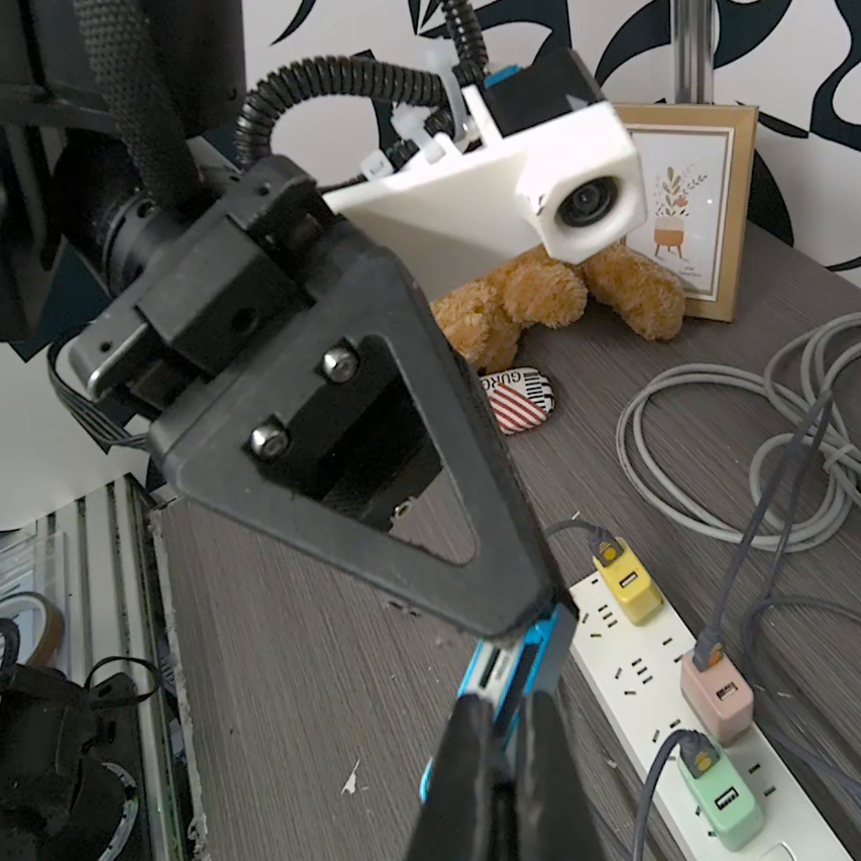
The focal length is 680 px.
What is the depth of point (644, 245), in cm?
70.6
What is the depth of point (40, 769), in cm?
40.5
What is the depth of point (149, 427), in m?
0.150
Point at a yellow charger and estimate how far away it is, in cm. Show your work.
Location: (630, 586)
Edge pixels: (601, 540), (650, 616)
Size in the image = sqrt((650 - 601)**2 + (616 - 540)**2) = 90 px
Physical size ~ 5.9 cm
Depth = focal length * physical size / size in the image = 680 * 5.9 / 90 = 44.6 cm
